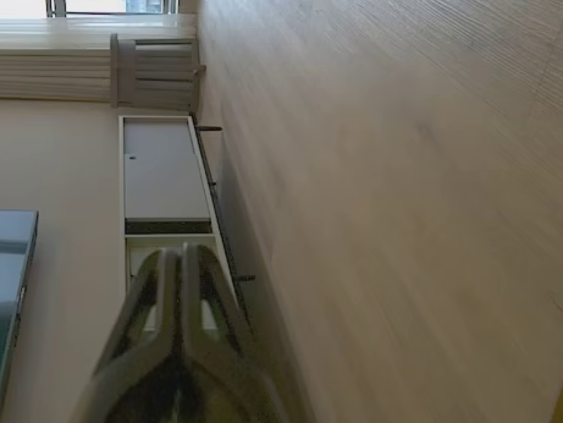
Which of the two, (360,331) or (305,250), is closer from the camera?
(360,331)

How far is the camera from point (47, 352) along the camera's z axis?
197.4cm

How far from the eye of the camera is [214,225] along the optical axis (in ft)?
6.992

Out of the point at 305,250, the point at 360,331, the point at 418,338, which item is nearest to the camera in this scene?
the point at 418,338

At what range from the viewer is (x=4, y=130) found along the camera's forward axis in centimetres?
315.2

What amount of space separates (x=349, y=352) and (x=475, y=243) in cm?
59.9

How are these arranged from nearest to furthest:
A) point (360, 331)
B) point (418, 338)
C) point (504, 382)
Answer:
point (504, 382)
point (418, 338)
point (360, 331)

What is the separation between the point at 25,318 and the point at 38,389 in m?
0.329

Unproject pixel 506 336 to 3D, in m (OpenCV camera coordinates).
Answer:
(0.291, 0.164, 0.874)

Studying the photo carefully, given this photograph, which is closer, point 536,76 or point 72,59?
point 536,76

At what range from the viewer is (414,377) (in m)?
1.143

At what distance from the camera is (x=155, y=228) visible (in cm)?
207.1

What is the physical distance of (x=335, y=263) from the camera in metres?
1.510

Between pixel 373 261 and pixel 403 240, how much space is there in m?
0.152

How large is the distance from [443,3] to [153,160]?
168.2 cm

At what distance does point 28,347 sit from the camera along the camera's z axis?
1971 millimetres

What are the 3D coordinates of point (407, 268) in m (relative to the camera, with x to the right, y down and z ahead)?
(0.218, 0.100, 1.143)

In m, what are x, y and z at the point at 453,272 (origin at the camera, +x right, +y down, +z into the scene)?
(0.258, 0.091, 0.992)

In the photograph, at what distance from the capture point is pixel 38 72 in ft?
10.987

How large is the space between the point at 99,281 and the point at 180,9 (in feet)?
7.023

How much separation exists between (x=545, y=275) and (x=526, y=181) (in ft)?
0.379

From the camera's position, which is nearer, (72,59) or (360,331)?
(360,331)

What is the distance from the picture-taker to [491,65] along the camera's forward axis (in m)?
0.859
